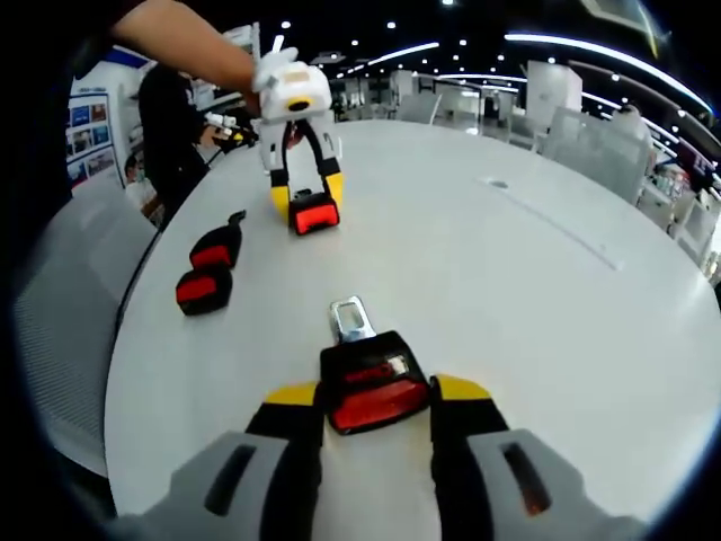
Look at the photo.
### what depth is the surface at (353, 100) at
Use a full sentence.
The surface at (353, 100) appears at a camera distance of 4898 mm.

### I'd like the distance from the camera to the surface at (451, 196). Use a full sentence.
The surface at (451, 196) lies at roughly 326 mm from the camera.

### Would you say the surface at (491, 253) or the surface at (464, 120) is farther from the camera? Use a full sentence.
Between the surface at (464, 120) and the surface at (491, 253), the one that lies farther from the camera is the surface at (464, 120).

### What is the depth value of the surface at (441, 153)? Use a full sentence.
Along the camera's viewing axis, the surface at (441, 153) is 550 mm out.

